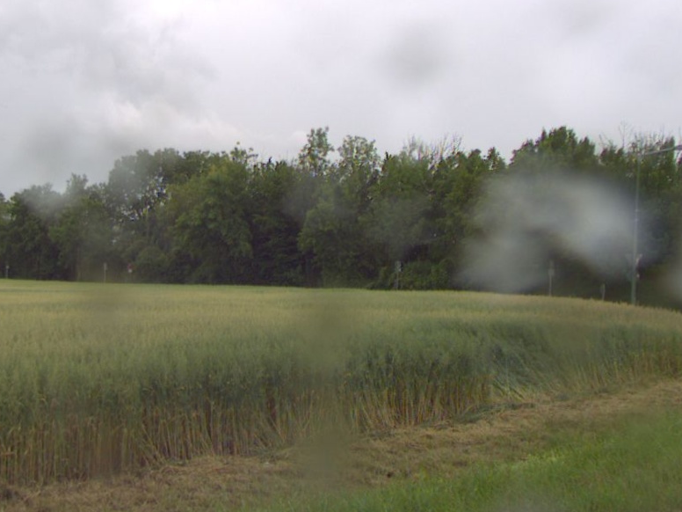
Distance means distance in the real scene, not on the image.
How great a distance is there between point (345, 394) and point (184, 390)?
81.3 inches

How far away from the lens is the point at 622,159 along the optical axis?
6464 cm

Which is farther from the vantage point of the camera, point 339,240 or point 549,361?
point 339,240

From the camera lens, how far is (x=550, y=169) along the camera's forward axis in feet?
208

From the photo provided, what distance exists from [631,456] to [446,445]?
182 centimetres

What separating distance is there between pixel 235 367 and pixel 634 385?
327 inches

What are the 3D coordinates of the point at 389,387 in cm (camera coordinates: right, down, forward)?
(54, 147, 1045)

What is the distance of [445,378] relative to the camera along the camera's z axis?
11477mm

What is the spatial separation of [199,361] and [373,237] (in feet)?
216

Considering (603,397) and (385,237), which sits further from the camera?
(385,237)

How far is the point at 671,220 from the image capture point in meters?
60.4

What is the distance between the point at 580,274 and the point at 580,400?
5363 cm

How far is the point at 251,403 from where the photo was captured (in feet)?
29.4

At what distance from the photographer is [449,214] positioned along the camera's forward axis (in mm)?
71065

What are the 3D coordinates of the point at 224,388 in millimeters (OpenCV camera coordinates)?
(-1156, 1275, 8673)

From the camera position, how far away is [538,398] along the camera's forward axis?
1303cm

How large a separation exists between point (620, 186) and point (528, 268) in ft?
25.7

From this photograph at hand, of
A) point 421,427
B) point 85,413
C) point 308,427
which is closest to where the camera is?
point 85,413

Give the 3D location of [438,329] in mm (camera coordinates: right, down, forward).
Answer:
(1358, 1029, 13243)

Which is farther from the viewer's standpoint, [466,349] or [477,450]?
[466,349]

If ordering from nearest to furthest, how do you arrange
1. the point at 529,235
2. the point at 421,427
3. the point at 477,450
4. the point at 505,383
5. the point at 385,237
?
1. the point at 477,450
2. the point at 421,427
3. the point at 505,383
4. the point at 529,235
5. the point at 385,237

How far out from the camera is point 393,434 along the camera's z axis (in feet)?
32.3

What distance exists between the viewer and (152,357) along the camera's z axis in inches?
320
